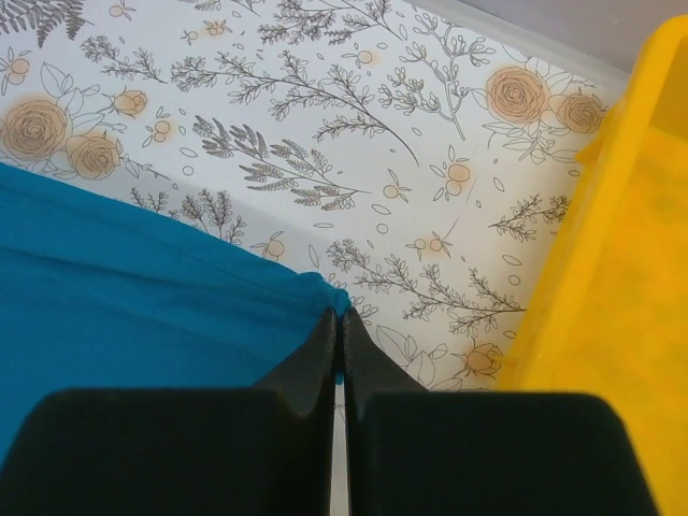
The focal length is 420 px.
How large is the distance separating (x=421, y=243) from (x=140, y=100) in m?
0.187

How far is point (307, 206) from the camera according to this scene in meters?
0.241

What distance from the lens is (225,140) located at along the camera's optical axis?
247 mm

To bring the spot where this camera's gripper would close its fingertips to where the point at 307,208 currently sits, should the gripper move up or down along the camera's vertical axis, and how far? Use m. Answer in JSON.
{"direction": "up", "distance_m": 0.050}

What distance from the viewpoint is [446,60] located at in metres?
0.262

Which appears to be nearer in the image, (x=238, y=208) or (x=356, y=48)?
(x=238, y=208)

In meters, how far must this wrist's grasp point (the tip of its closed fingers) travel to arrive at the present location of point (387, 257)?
0.093

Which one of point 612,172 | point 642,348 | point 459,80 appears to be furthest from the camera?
point 459,80

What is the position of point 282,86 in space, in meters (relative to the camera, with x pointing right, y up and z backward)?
(-0.038, 0.107, -0.255)

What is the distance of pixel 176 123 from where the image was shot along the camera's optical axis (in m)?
0.249

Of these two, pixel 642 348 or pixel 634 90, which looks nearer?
pixel 634 90

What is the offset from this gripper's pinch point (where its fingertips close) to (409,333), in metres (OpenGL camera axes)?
(0.036, -0.019, -0.079)

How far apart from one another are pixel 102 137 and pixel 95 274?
3.43 inches

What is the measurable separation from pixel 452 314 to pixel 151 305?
15.8 cm

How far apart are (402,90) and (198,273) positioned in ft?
0.532

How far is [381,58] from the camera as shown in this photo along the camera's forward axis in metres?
0.261

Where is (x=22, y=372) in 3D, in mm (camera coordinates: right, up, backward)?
(-167, -57, -216)

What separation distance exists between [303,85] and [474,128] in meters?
0.107

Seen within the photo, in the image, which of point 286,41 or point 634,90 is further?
point 286,41

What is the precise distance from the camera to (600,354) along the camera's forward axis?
0.226 metres

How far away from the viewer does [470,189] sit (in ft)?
0.805

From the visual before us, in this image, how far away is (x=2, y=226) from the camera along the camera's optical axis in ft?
0.716

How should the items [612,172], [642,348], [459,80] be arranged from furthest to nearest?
[459,80] > [642,348] > [612,172]

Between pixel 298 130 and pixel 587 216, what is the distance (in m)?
0.160

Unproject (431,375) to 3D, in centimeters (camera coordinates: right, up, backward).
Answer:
(4.6, -6.0, -22.4)

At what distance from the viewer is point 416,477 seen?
0.097 ft

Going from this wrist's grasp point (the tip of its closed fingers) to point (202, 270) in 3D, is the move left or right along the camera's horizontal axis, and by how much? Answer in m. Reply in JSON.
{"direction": "left", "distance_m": 0.067}
